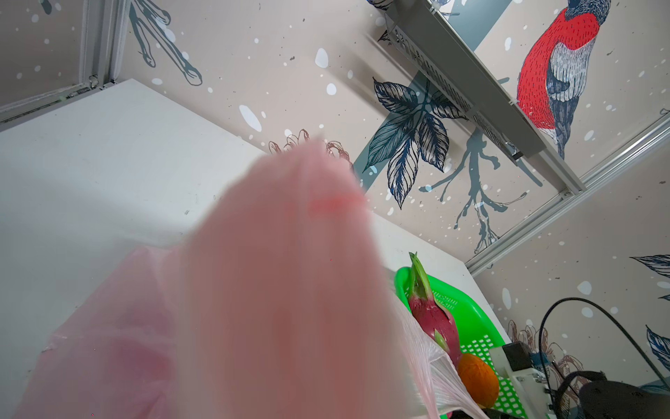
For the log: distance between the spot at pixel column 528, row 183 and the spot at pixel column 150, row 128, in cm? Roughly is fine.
roughly 100 centimetres
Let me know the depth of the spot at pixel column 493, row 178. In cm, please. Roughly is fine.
roughly 73 centimetres
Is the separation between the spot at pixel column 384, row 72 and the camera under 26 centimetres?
no
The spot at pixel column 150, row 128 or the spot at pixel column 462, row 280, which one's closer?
the spot at pixel column 150, row 128
